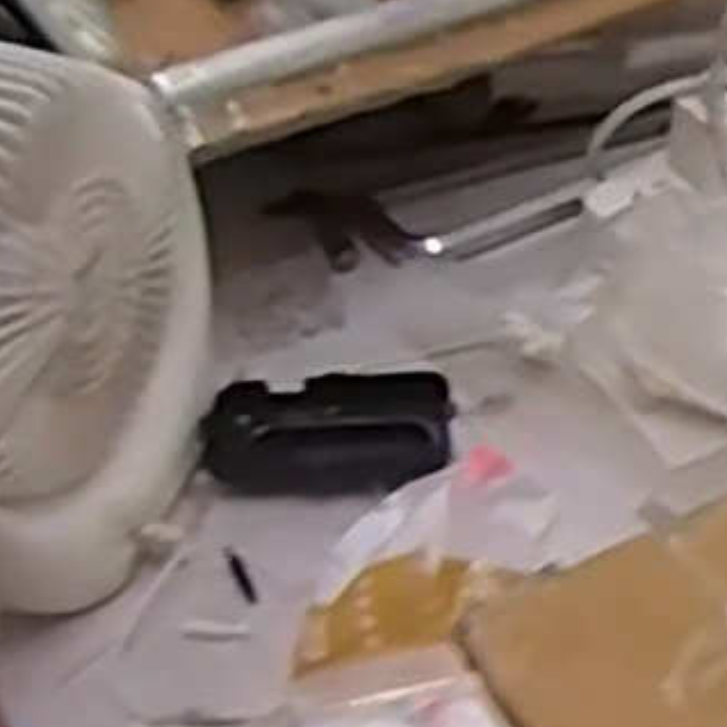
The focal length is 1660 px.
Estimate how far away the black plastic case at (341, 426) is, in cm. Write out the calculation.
Edge pixels: (201, 437), (450, 429)
Real size ≈ 11.1 cm
Size in pixels = sqrt((450 - 201)^2 + (437 - 429)^2) = 249 px
Depth = focal length * real size / size in pixels = 1660 * 11.1 / 249 = 74.0 cm
